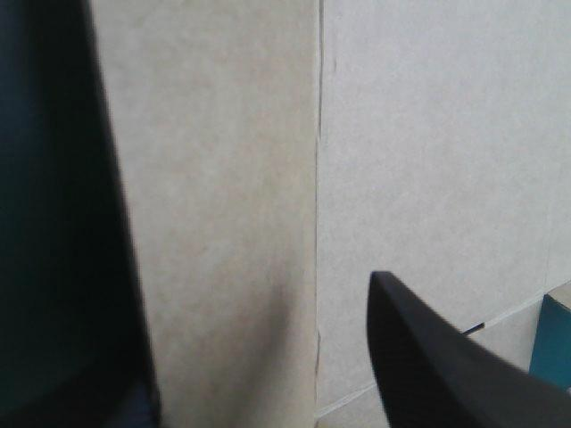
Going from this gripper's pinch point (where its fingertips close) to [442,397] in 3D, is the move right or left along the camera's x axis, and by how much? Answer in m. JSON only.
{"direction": "right", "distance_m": 0.023}

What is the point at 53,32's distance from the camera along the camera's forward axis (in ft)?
0.363

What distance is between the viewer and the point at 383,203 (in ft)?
0.645

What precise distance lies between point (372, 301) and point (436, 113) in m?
0.123

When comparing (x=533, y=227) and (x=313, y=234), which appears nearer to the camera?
(x=313, y=234)

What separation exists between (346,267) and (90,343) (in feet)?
0.341

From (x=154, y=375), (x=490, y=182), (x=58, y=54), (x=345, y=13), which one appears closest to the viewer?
(x=154, y=375)

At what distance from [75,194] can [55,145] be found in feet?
0.046

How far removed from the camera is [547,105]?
0.256 m

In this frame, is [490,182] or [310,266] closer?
[310,266]

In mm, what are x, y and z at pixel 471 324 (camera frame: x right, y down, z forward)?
(110, 77, 259)

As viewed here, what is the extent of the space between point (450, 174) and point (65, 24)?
0.178 m

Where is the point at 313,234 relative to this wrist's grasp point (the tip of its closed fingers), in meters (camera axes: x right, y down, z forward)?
(0.011, -0.014, 0.056)

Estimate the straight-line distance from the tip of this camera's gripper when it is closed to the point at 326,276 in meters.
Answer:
0.068

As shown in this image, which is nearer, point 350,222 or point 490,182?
point 350,222

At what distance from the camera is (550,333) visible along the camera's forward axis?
293mm

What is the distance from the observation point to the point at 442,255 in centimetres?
22.9

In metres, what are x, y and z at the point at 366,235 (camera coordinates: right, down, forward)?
(0.037, 0.019, 0.195)

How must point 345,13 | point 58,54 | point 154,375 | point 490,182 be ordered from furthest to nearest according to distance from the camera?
point 490,182, point 345,13, point 58,54, point 154,375

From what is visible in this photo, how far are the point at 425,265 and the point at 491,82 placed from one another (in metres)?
0.097

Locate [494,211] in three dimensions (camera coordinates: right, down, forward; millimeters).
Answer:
(119, 11, 249)

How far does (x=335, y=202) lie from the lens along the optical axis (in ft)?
0.592

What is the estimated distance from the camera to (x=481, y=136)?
0.746ft

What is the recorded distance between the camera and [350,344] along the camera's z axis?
20.3 centimetres

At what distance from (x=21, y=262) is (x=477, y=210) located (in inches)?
8.34

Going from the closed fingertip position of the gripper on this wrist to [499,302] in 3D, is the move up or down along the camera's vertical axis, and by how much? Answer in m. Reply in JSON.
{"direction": "down", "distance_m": 0.036}

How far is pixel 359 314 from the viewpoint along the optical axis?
20.2cm
